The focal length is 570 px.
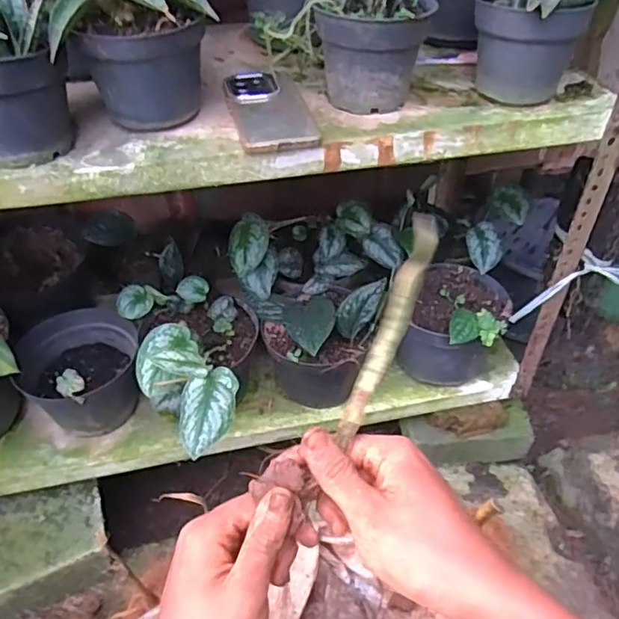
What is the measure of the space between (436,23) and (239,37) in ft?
0.88

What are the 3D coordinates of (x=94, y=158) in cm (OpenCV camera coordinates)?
(-20.7, -14.5, 54.3)

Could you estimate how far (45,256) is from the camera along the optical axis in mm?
948

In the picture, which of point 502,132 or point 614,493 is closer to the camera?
point 502,132

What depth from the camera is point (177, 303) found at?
83.7cm

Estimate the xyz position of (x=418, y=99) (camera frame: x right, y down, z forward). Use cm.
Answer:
(12.4, -24.0, 64.3)

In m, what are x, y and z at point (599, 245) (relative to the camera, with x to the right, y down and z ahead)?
(0.363, -0.080, 0.707)

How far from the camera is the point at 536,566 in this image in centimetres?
84.7

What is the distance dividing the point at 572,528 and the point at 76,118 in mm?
991

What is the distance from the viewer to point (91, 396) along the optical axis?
737mm

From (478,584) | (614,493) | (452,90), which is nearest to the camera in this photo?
(478,584)

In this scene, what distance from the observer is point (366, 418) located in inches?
34.51

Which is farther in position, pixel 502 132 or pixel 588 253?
pixel 588 253

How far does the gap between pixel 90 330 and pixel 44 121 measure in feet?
1.44

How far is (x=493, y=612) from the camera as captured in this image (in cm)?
28.4

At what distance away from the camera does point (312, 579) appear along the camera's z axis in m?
0.76

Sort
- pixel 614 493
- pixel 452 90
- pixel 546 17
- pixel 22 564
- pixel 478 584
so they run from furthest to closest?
pixel 614 493 → pixel 22 564 → pixel 452 90 → pixel 546 17 → pixel 478 584

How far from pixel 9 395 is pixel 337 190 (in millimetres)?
693

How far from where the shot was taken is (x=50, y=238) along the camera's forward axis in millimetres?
950

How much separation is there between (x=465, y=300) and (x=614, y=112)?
34.1 cm

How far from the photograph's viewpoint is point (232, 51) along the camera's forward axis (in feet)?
2.43

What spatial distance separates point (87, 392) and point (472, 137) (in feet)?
1.83

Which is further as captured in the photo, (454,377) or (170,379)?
(454,377)
